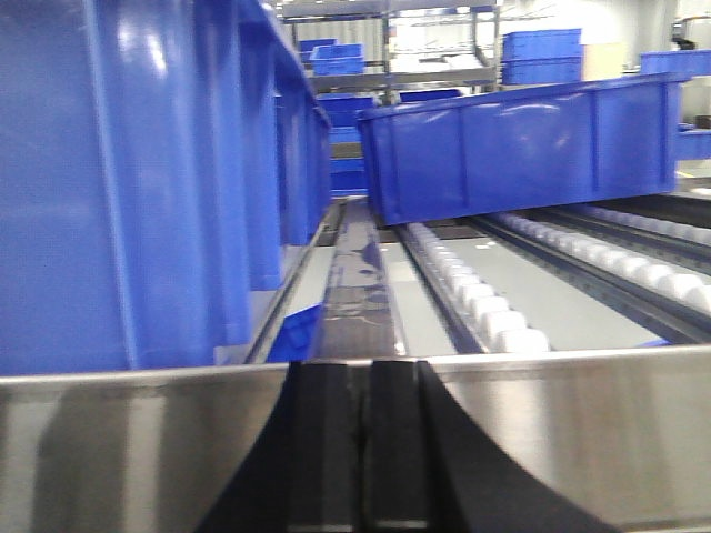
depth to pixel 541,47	2.509 m
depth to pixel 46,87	0.190 m
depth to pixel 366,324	0.258 m
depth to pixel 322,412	0.092 m
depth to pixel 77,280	0.203 m
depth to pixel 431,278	0.483 m
